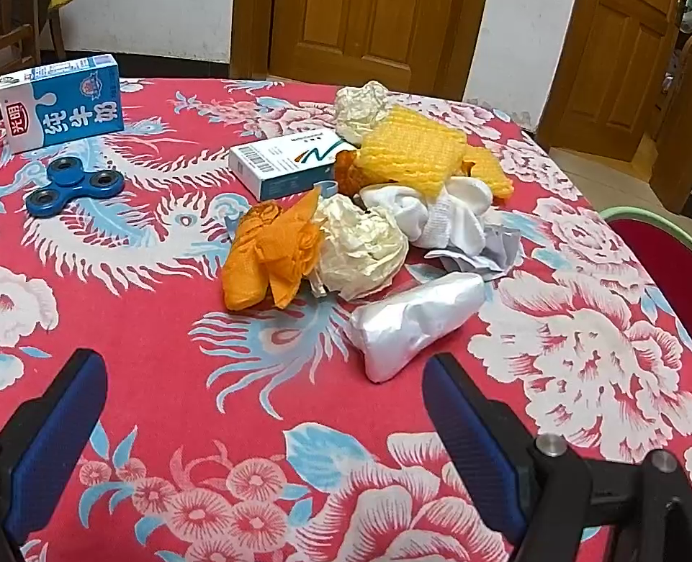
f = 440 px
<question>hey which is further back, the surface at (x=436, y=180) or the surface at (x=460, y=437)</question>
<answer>The surface at (x=436, y=180).</answer>
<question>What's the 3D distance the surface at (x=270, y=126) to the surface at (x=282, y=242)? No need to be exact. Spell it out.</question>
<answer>Nine inches.</answer>
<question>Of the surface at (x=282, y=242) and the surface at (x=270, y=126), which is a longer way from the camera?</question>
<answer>The surface at (x=270, y=126).</answer>
